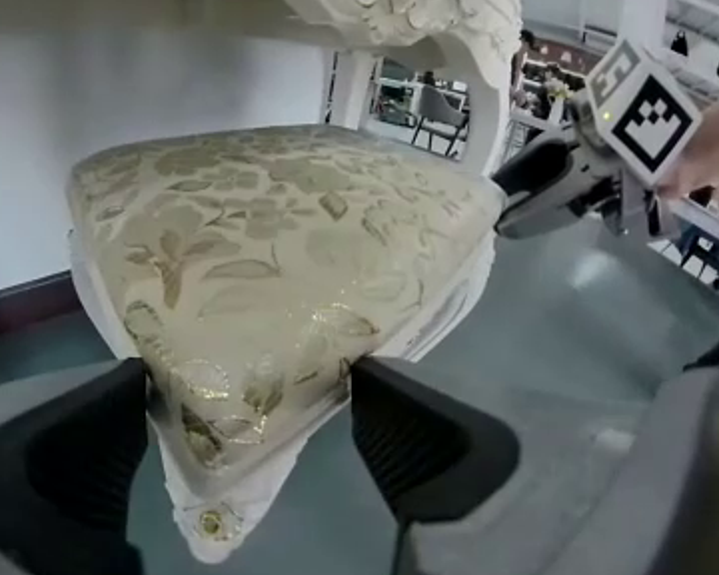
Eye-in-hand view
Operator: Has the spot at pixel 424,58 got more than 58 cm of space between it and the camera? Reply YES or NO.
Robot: NO
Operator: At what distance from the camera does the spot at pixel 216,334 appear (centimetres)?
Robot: 8.0 cm
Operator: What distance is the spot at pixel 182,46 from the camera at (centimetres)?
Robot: 34.1 cm
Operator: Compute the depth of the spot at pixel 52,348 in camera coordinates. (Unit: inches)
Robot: 14.1 in
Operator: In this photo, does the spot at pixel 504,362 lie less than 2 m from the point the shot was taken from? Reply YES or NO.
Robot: YES
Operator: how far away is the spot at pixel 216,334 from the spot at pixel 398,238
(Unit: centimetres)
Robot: 8.1 cm
